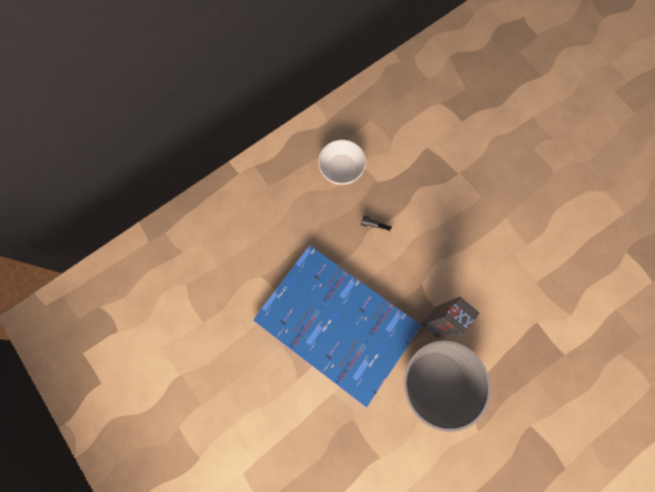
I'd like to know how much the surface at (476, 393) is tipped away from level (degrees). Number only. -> 78
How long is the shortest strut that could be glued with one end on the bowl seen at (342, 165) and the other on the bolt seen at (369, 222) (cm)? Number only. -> 5.8
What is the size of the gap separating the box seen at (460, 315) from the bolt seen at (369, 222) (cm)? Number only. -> 14.2
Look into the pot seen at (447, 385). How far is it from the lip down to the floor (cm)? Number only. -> 6.3
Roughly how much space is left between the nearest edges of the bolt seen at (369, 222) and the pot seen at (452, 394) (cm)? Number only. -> 19.4
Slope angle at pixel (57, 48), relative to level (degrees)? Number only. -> 90
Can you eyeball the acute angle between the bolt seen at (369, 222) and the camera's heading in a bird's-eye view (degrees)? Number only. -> 69
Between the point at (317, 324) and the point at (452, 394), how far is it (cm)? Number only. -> 23.4
